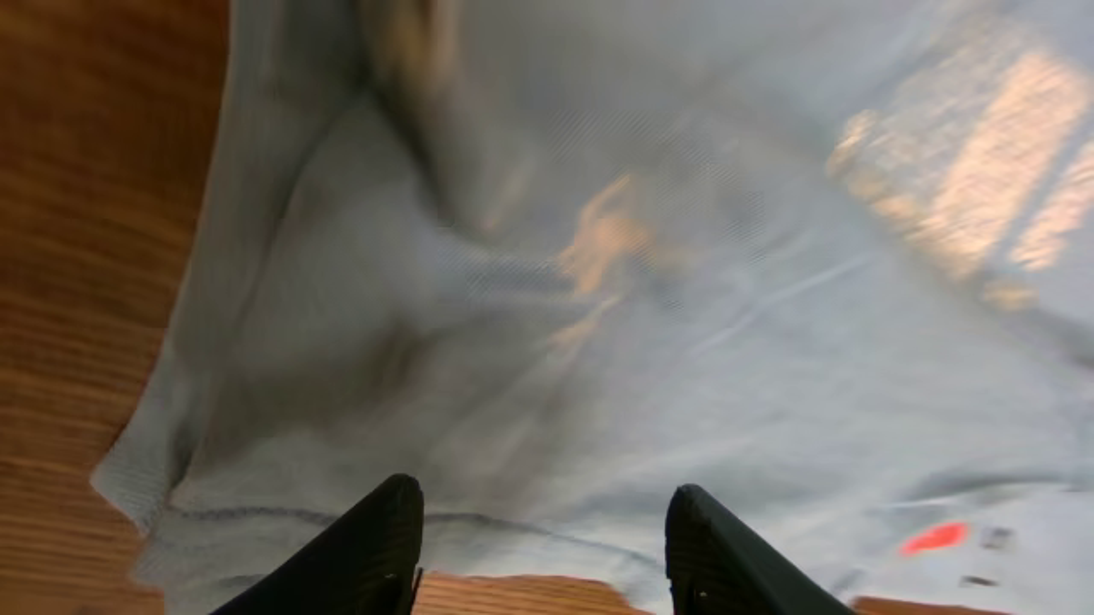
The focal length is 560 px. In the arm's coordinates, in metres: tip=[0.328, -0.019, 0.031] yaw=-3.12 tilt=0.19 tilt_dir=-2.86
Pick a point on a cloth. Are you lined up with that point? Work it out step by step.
Cloth: at (636, 246)
Where the gripper would land: (514, 383)
Offset right in the picture ~ 0.028 m
Offset up in the picture ~ 0.033 m
Picture right, in the arm's axes = (cos(yaw), sin(yaw)) = (cos(-3.12), sin(-3.12)) = (-1.000, -0.022)
Picture up, in the arm's axes = (-sin(yaw), cos(yaw)) = (0.022, -1.000)
Move = offset right * picture right + offset up * picture up = 0.028 * (-1.000, -0.022) + 0.033 * (0.022, -1.000) = (-0.027, -0.034) m
Target = tip + move = (0.328, -0.019) + (-0.027, -0.034) = (0.301, -0.053) m
Length of the move = sqrt((-0.027)**2 + (-0.034)**2) = 0.043 m
Lined up (within 0.02 m)? 0.043 >= 0.02, so no
